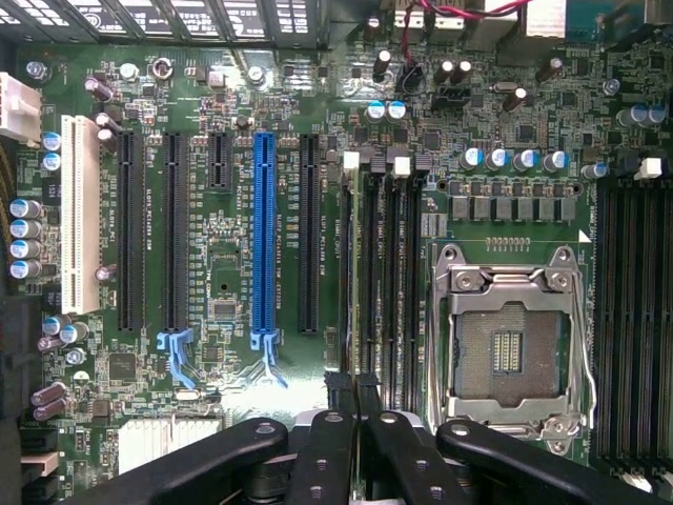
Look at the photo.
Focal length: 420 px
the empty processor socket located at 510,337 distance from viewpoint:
197 millimeters
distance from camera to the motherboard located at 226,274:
194 millimeters
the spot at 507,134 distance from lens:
198 millimeters
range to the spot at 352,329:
190 millimeters
